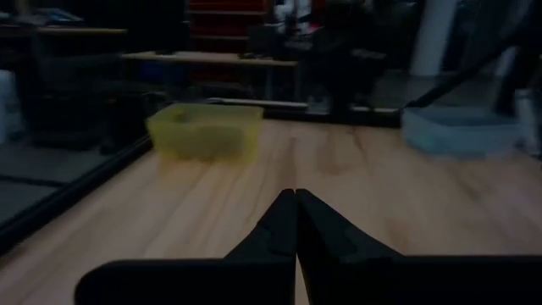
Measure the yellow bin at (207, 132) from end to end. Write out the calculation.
Real span ≈ 17.9 cm
Edge pixels: (148, 130), (258, 133)
Apparent span = √((258 − 148)² + (133 − 130)²) = 110 px
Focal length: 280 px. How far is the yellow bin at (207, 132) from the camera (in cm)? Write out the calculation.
Depth = focal length × real span ÷ apparent span = 280 × 17.9 ÷ 110 = 45.6 cm
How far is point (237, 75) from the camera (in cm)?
342.5
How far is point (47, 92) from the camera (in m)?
2.37
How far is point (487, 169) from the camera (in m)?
0.47
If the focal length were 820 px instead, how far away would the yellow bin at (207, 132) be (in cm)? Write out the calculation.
Depth = focal length × real span ÷ apparent span = 820 × 17.9 ÷ 110 = 133.4 cm
